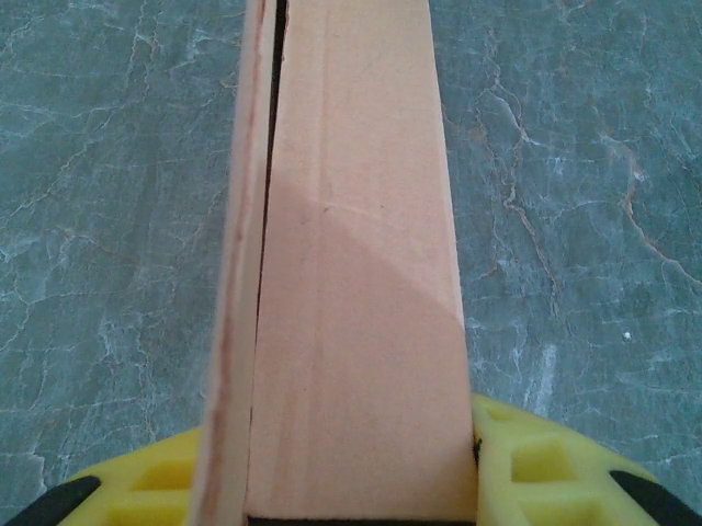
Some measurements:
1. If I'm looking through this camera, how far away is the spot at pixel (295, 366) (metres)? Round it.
0.07 metres
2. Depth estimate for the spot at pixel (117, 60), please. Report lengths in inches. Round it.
9 inches
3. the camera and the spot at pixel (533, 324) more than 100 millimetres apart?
yes
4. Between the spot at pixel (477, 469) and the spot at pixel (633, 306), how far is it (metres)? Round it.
0.18 metres
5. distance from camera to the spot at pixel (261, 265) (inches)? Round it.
3 inches
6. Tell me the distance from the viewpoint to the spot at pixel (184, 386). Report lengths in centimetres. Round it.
16 centimetres
